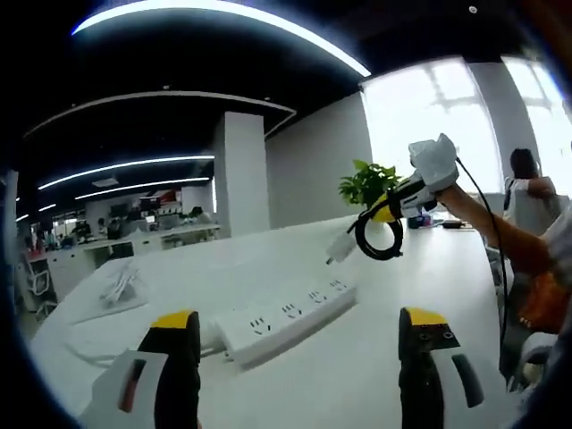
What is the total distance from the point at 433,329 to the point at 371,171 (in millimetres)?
990

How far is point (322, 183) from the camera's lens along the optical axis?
2946 millimetres

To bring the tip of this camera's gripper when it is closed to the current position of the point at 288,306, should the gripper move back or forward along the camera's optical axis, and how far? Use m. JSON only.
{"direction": "forward", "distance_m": 0.097}

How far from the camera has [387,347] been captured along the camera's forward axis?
150 millimetres

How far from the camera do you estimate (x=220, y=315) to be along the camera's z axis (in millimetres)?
204

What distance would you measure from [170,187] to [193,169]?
32.91 inches

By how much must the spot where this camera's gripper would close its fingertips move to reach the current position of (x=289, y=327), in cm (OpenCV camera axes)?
(-0.4, 6.3, 6.5)

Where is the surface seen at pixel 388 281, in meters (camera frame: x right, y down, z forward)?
(0.170, 0.104, 0.306)

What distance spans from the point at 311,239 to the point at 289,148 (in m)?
3.08

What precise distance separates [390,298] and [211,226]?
105.25 inches

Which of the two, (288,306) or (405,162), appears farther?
(405,162)

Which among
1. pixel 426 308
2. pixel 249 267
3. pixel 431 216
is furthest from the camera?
pixel 431 216

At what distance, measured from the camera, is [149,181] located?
13.086 feet

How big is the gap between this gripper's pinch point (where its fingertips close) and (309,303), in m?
0.11

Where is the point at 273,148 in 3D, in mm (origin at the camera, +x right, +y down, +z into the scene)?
(-471, -1632, 3819)

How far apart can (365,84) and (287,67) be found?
44.54 inches

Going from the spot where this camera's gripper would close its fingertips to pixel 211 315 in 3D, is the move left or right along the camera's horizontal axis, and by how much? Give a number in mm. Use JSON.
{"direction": "left", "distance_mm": 127}

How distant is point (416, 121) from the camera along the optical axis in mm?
1658

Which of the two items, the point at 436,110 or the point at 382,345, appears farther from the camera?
the point at 436,110

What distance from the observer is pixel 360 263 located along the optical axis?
431 mm

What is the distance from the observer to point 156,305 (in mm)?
267

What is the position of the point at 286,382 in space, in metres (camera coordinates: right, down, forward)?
(-0.008, 0.141, 0.126)

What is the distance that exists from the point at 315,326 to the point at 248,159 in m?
2.92

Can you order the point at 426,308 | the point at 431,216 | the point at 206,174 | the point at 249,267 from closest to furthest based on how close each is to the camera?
the point at 426,308 < the point at 249,267 < the point at 431,216 < the point at 206,174

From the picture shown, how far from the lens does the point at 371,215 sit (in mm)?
328

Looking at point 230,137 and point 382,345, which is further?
point 230,137

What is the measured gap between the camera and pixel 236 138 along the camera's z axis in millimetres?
2663
